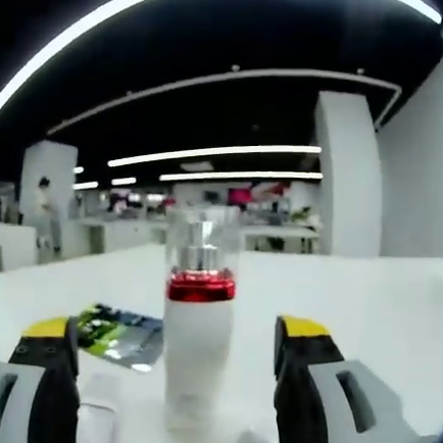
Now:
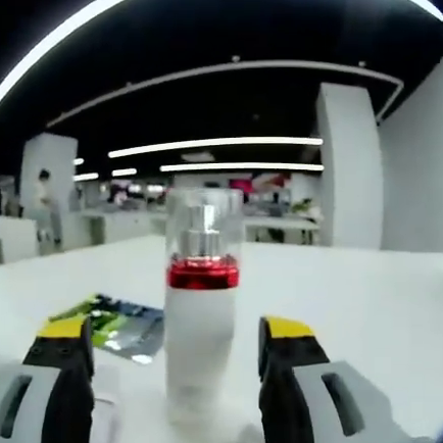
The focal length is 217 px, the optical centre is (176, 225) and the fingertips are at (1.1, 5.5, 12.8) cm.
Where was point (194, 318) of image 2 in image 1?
[192, 328]
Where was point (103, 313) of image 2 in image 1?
[103, 323]
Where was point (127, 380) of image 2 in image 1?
[126, 388]
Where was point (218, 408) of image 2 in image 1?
[217, 416]
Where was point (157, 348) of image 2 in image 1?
[156, 357]
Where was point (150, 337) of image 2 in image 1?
[148, 346]
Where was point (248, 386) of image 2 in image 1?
[246, 394]
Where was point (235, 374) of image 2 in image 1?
[232, 382]
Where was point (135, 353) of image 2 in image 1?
[134, 362]
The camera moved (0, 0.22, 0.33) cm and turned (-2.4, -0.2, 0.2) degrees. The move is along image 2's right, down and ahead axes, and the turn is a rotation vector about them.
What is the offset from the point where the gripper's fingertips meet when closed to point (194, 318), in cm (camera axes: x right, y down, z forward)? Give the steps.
Same point in image 1: (192, 328)
Lens distortion: small
Without the rotation = (192, 328) rotated by (2.4, 0.2, -0.2) degrees = (193, 317)
Disparity in x = 193 - 194 = -1 px, too small to triangulate
Depth ≈ 11.7 cm
Right of the camera ≈ 1.0 cm
Down from the camera ≈ 5.4 cm
Offset = (right, down, depth) - fingertips = (1.0, 5.4, 11.7) - (1.1, 5.5, 12.8) = (-0.1, -0.1, -1.1) cm
If I closed now, would that point be between the fingertips? yes
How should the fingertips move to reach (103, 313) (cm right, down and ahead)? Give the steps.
Same point in image 1: (103, 323)
Lens distortion: too large to triangulate
Depth ≈ 31.4 cm
Right of the camera ≈ -11.7 cm
Down from the camera ≈ 14.2 cm
Offset = (right, down, depth) - fingertips = (-11.7, 14.2, 31.4) - (1.1, 5.5, 12.8) = (-12.8, 8.7, 18.6) cm
If I closed now, would that point be between the fingertips? no
